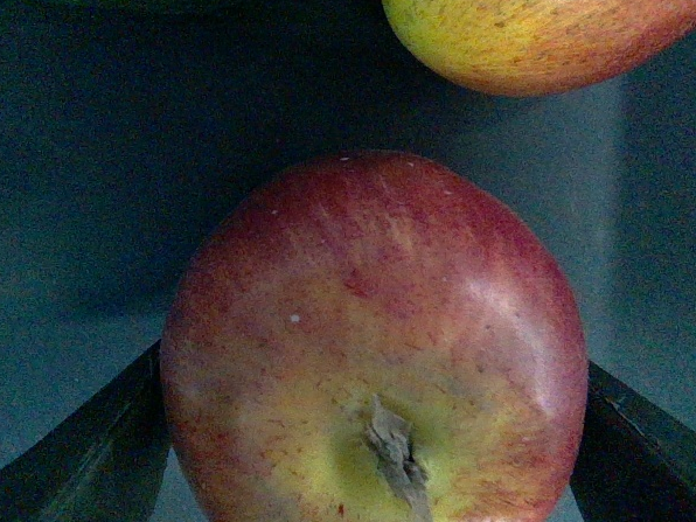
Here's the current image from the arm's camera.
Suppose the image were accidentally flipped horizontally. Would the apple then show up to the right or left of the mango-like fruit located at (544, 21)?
Right
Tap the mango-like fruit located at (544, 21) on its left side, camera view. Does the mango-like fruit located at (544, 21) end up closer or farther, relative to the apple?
Farther
